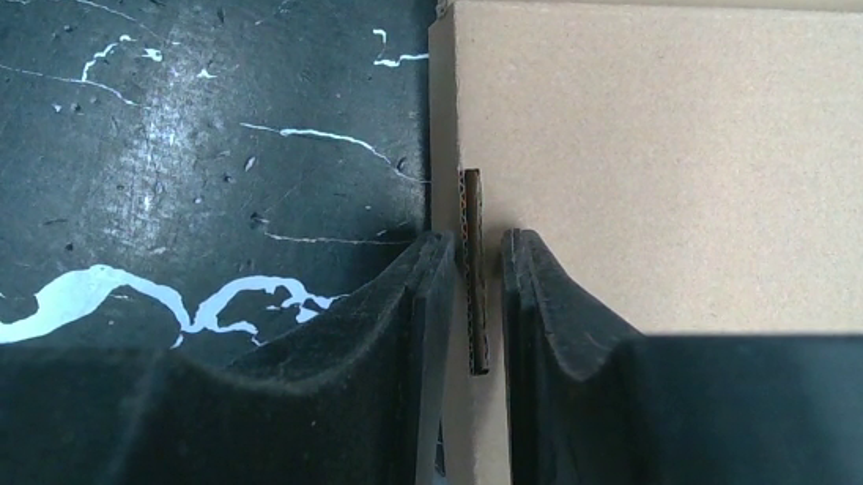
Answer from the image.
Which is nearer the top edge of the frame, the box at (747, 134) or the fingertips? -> the box at (747, 134)
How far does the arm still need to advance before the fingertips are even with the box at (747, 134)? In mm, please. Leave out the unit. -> 32
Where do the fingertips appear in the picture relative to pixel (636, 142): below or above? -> below
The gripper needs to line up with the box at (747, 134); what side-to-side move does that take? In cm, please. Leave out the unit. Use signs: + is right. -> +7.4
